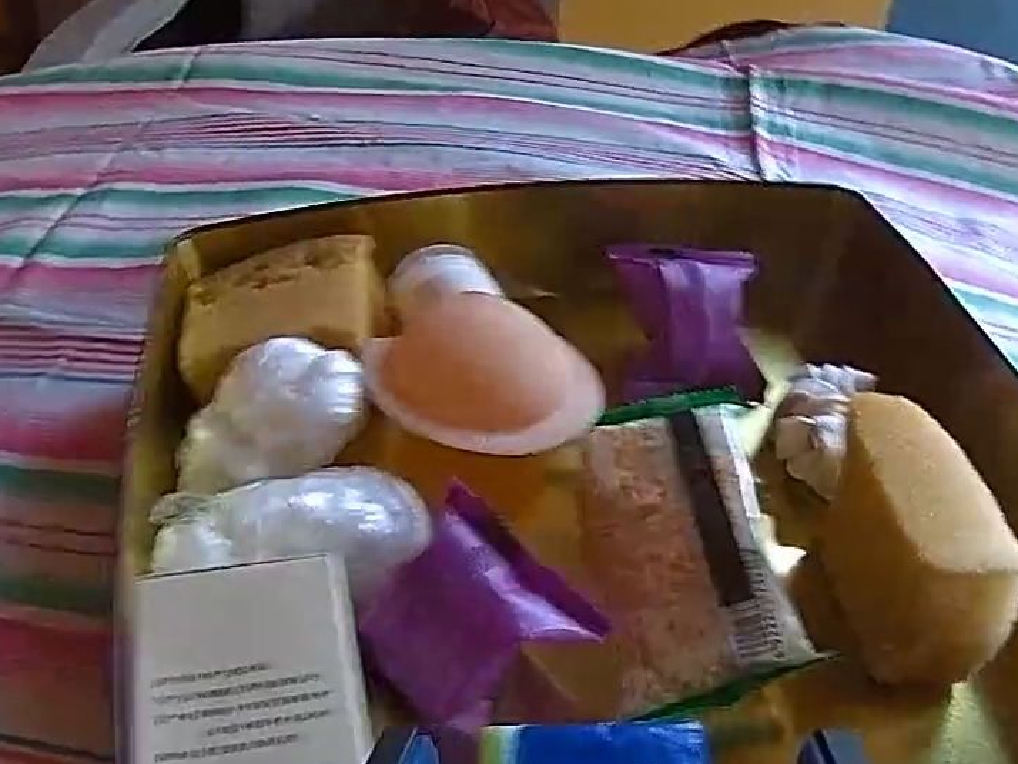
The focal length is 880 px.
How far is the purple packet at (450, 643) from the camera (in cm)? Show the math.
Actual size ≈ 4.7 cm
Opposite edges: (402, 696), (532, 556)
Size in the image = √((532 − 402)² + (696 − 556)²) = 191 px
Distance = focal length × actual size ÷ size in the image = 880 × 4.7 ÷ 191 = 21.7 cm
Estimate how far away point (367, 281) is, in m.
0.283
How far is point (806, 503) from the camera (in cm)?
29.6
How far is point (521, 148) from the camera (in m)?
0.422
